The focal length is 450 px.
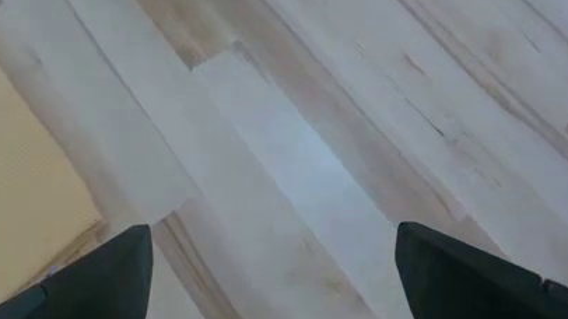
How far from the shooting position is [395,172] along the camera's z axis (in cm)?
31.1

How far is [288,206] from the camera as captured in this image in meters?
0.303

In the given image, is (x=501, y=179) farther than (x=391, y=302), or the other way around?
(x=501, y=179)

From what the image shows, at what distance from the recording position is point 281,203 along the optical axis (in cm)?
30.3

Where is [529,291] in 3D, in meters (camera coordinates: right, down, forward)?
(0.037, 0.020, 0.074)

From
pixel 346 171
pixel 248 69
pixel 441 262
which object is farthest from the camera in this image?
pixel 248 69

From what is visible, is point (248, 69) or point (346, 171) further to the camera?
point (248, 69)

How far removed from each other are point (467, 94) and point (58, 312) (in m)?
0.319

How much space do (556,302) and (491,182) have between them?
25.9cm

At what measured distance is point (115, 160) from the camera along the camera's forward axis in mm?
309

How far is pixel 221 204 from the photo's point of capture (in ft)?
0.989

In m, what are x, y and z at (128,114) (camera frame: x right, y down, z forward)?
(-0.113, -0.033, 0.319)

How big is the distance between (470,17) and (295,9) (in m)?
0.127

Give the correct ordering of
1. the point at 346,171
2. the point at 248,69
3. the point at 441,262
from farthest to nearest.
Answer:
the point at 248,69
the point at 346,171
the point at 441,262

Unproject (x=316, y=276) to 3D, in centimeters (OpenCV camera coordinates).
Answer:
(2.0, 7.4, 29.0)

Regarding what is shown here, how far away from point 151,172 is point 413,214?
0.577ft

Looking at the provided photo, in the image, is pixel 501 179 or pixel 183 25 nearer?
pixel 501 179

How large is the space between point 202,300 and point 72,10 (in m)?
0.245

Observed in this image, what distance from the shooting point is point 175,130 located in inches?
12.45

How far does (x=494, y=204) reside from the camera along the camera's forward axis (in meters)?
0.307

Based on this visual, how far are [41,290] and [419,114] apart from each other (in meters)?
0.292

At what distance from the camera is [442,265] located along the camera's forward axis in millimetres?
90

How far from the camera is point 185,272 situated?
11.35 inches
